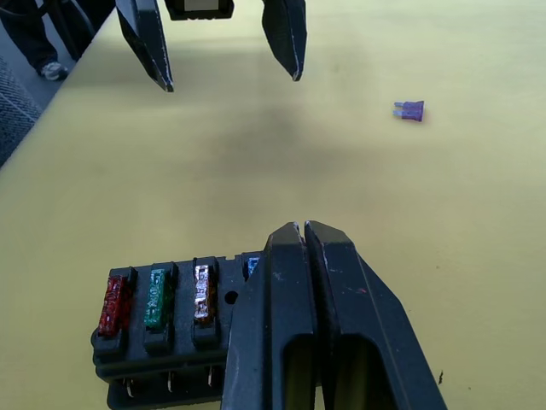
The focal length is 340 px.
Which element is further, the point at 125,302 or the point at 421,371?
the point at 125,302

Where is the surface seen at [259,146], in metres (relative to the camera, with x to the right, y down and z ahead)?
(-0.008, -0.034, 0.205)

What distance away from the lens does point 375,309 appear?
0.207ft

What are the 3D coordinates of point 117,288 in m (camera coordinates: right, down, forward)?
(-0.056, 0.031, 0.120)

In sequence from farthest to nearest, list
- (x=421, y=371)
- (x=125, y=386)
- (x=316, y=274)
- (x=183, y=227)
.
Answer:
(x=183, y=227) > (x=125, y=386) > (x=316, y=274) > (x=421, y=371)

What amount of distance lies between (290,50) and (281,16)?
0.02 meters

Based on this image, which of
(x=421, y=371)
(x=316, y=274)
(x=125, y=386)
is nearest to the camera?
(x=421, y=371)

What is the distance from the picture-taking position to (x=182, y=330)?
0.378 feet

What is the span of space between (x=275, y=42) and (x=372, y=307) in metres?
0.15

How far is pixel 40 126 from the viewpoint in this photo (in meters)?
0.23

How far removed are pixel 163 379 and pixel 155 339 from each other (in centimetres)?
2.0

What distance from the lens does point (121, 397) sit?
11.7 centimetres

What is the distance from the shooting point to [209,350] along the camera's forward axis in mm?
111

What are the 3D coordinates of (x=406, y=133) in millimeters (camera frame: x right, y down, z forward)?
(87, -44, 214)

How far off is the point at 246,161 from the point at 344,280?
0.14m

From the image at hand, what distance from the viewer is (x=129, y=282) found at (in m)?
0.12

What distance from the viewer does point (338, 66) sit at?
265 mm

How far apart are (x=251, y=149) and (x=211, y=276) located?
9.9 cm

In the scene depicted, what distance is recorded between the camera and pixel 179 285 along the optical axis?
4.99 inches

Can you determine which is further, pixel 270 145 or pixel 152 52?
pixel 270 145

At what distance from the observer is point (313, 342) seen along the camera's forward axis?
59mm

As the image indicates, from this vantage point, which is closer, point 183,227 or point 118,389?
point 118,389

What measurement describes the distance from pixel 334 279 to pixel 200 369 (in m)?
0.07
